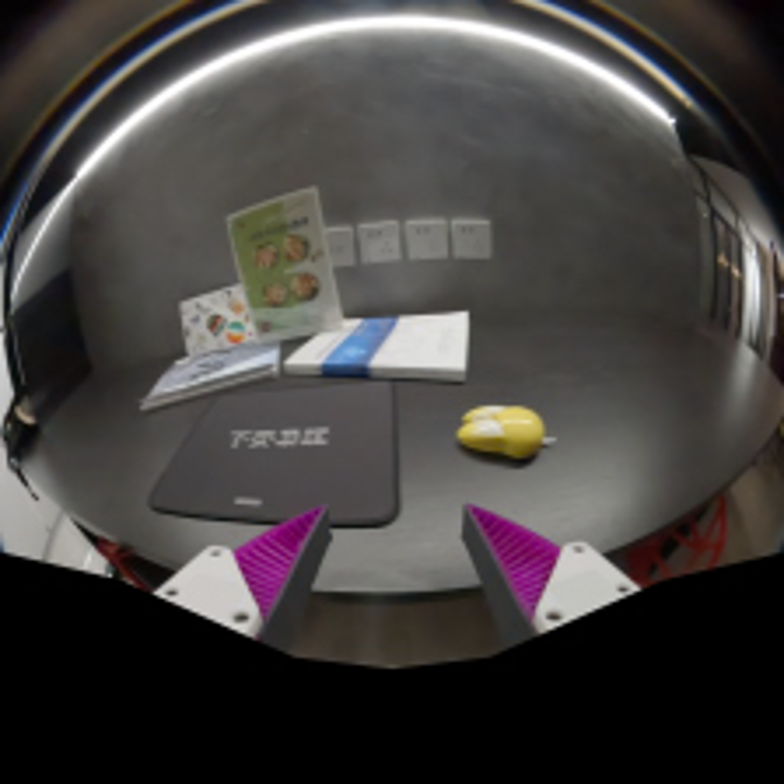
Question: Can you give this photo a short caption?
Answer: Gripper facing a tidy dark desk

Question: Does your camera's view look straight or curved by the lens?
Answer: Curved, with strong fisheye distortion

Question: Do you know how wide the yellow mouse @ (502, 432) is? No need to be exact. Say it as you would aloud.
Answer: Five centimetres.

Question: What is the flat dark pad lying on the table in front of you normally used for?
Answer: Moving a computer mouse on

